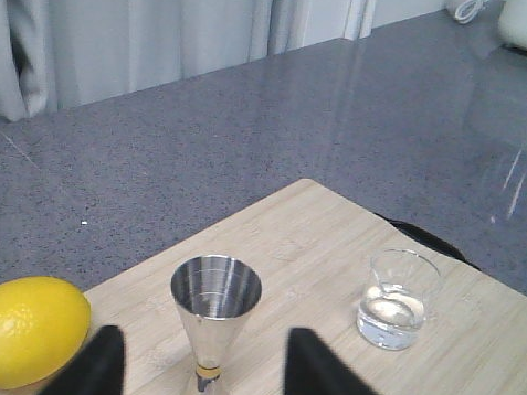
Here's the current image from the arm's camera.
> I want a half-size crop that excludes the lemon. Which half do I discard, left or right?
left
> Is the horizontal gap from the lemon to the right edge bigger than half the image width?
yes
